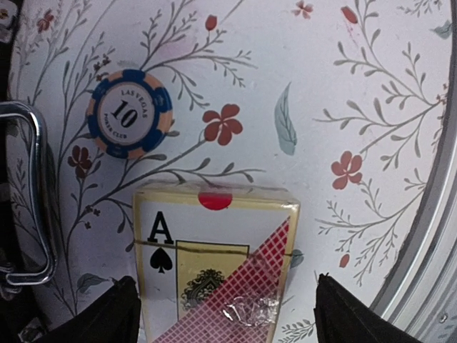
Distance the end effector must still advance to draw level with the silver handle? about 26 millimetres
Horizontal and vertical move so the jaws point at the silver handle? left 99 millimetres, then up 34 millimetres
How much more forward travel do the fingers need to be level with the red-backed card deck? about 6 millimetres
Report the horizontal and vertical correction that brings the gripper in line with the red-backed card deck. left 5 millimetres, then up 21 millimetres
